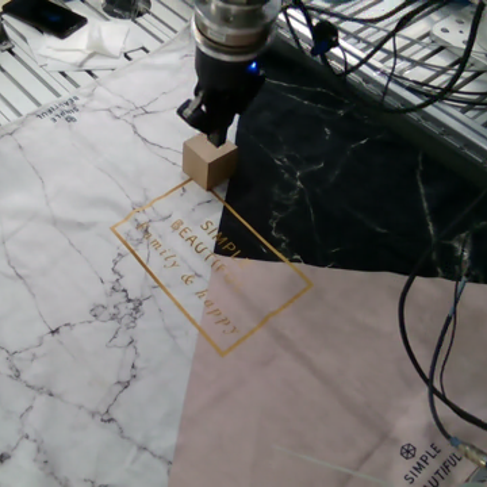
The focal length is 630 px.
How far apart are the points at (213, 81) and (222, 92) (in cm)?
3.2
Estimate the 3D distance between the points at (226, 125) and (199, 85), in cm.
9.0
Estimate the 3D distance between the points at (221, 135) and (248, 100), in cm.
5.5
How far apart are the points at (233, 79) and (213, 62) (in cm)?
2.9
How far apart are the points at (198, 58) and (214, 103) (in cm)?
6.2
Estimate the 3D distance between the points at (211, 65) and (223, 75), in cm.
1.7
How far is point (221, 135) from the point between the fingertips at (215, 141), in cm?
2.6
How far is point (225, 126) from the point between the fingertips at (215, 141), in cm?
3.7
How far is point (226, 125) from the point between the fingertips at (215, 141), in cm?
3.7
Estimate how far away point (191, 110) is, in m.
0.71
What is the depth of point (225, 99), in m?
0.71
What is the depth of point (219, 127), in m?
0.77
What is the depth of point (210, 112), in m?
0.77
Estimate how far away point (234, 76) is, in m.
0.67
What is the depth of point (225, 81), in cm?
67.6
